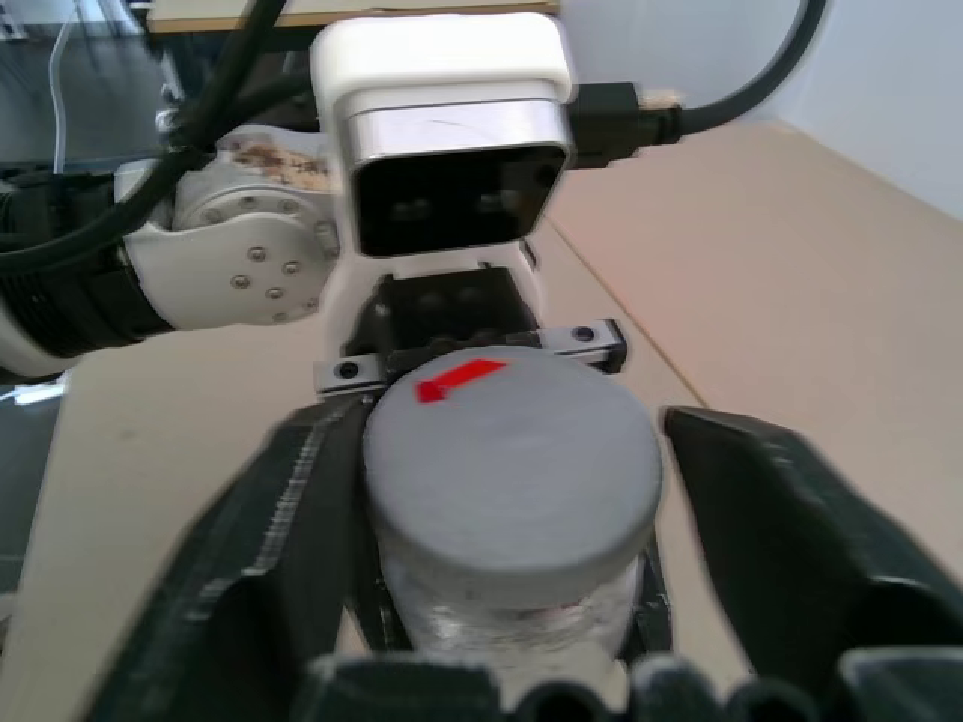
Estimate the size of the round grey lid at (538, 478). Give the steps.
Real size: about 4.5 cm
Edges: (367, 478), (661, 478)
Size in the image = 661 - 367 = 294 px
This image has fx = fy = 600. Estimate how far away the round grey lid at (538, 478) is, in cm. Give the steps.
Depth = focal length * real size / size in the image = 600 * 4.5 / 294 = 9.2 cm
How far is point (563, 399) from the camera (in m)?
0.10
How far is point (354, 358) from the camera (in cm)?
14.2
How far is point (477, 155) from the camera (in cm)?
10.5
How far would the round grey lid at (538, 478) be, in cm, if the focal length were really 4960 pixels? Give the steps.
Depth = focal length * real size / size in the image = 4960 * 4.5 / 294 = 75.9 cm
